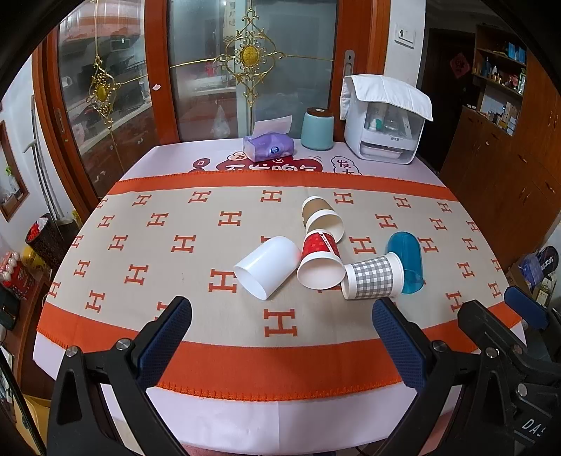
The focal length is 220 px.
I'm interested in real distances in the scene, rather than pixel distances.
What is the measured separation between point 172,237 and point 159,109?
1.976 ft

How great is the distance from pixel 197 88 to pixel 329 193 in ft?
2.052

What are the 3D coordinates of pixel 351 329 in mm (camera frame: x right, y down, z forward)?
(106, 135, 284)

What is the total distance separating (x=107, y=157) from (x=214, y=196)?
1357mm

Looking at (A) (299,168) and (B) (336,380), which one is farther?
(A) (299,168)

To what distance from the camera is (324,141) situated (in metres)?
0.662

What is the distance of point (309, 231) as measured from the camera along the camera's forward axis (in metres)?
0.360

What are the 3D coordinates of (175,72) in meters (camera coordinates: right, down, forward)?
(-0.382, -0.610, 0.551)

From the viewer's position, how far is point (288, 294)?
32.4cm

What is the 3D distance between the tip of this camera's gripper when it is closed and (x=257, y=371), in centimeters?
18.0

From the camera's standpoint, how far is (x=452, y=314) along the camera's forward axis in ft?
0.935

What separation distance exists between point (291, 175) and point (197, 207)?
0.255 m

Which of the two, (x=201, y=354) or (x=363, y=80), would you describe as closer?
(x=201, y=354)

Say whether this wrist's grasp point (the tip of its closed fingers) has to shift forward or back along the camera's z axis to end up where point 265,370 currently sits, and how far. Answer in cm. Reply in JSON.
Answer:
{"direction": "forward", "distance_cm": 11.3}

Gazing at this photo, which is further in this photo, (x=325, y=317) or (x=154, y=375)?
(x=325, y=317)

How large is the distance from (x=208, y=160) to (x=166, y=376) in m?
0.595

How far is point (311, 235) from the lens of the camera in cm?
34.5

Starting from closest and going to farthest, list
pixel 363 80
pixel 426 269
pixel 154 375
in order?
pixel 154 375, pixel 426 269, pixel 363 80

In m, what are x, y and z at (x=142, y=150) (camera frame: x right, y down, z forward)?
(-1.179, -0.748, 1.469)

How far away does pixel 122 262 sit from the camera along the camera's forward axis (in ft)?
1.130

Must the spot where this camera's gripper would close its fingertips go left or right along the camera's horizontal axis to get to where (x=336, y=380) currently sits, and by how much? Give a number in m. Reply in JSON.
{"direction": "right", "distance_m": 0.076}

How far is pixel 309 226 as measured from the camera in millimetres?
354

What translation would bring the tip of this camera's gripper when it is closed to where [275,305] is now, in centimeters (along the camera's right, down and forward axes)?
(-0.6, 6.6, 18.0)

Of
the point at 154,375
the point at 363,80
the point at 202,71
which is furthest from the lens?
the point at 202,71

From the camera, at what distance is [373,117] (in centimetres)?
55.1

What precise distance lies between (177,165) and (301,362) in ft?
2.086

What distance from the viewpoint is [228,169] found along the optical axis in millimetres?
578
